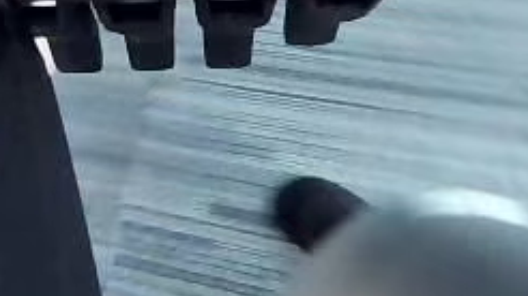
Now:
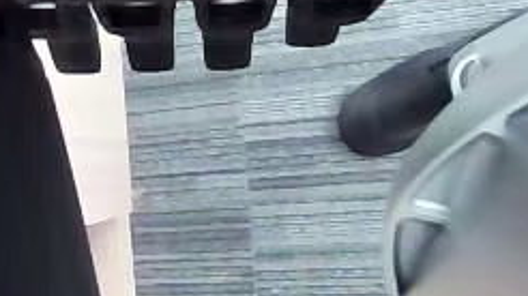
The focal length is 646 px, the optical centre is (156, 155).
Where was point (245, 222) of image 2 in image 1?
[106, 292]
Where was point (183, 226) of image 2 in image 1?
hidden
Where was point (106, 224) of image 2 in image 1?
out of view
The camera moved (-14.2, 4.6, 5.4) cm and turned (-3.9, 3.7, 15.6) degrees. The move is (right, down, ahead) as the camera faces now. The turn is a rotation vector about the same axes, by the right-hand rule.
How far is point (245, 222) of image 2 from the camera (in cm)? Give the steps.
Match in image 1: (106, 292)
Lens distortion: small
With the camera's turn undone = (106, 292) rotated by (3.9, -3.7, -15.6) degrees = (98, 262)
Disparity in x = 98 − 245 = -147 px
Pixels from centre = 98 − 156 = -58 px
Depth = (focal length × move right − pixels from centre × move ahead) / disparity = (646 × (-14.2) − (-58) × 5.4) / (-147) = (-9173.2 − (-313.2)) / (-147) = -8860 / (-147) = 60.3 cm
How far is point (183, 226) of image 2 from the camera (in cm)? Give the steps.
Match in image 1: hidden, so can't triangulate
Depth by eye ≈ 62.0 cm
